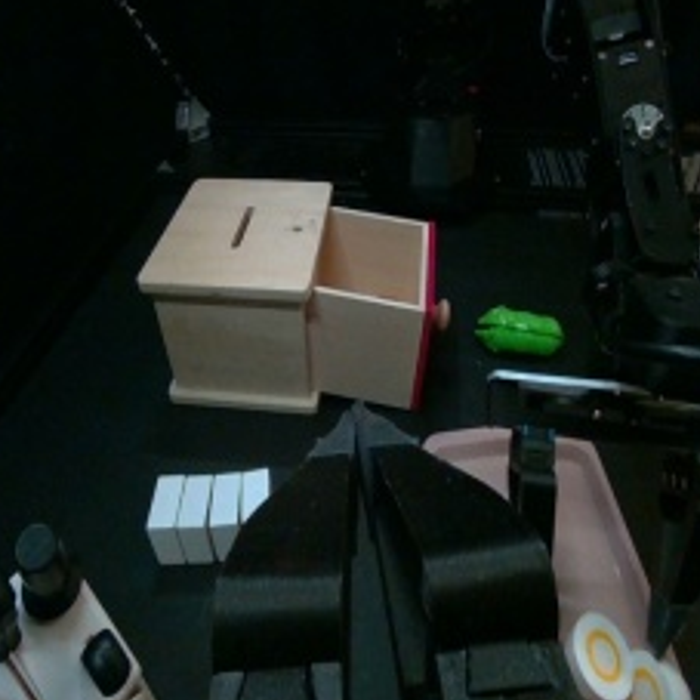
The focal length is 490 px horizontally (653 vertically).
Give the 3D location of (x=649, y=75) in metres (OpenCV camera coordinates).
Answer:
(0.177, -0.122, 0.285)

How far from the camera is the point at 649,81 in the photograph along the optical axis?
284mm

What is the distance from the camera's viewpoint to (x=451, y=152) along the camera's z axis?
0.685 m

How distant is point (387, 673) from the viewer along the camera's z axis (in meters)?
0.329

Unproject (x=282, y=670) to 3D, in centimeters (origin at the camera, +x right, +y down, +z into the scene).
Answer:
(-1.0, 3.5, 7.0)

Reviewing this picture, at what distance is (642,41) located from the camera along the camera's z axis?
0.292 m

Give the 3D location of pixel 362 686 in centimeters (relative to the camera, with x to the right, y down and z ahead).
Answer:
(0.8, 17.1, 32.4)

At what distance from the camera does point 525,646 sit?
7.1 cm

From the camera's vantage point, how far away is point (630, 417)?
0.744 ft

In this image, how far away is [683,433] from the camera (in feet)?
0.725

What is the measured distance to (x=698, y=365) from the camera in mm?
202

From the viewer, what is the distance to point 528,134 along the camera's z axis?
33.84 inches
